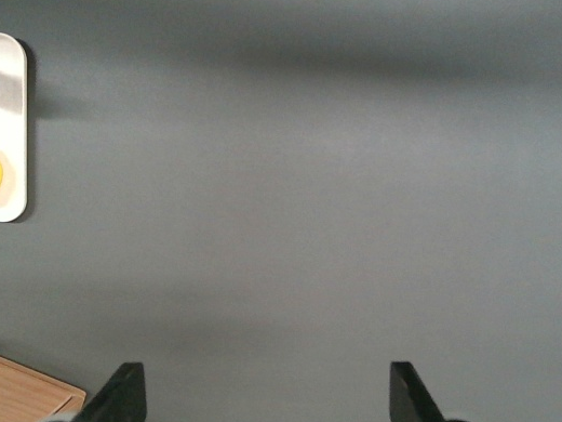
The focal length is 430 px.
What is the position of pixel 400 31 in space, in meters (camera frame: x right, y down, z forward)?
(0.160, -0.240, 0.581)

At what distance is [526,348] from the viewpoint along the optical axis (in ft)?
2.072

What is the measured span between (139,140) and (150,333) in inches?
10.88

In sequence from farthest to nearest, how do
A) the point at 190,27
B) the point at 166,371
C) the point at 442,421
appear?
the point at 166,371, the point at 190,27, the point at 442,421

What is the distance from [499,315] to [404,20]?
1.443ft

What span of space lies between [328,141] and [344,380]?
0.353m

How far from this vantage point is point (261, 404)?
25.08 inches

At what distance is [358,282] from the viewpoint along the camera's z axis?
61.8 centimetres

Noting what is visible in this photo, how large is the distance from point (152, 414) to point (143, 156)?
1.290 feet

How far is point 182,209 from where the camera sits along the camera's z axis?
60.4 centimetres

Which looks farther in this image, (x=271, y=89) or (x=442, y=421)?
(x=271, y=89)

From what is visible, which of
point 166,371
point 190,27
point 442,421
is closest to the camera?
point 442,421

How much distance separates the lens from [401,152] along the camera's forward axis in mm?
596

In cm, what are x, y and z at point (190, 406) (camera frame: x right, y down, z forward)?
(-13.4, 29.1, 63.8)

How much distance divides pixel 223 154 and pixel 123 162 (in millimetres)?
137

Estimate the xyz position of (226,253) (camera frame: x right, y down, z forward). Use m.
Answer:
(-0.078, 0.061, 0.612)

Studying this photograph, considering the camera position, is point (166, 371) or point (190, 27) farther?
point (166, 371)

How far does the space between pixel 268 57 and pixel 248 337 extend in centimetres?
39.3

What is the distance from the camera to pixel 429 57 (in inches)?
23.00

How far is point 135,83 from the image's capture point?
586mm

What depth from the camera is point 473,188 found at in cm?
60.2

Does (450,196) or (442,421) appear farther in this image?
(450,196)

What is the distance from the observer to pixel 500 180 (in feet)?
1.972
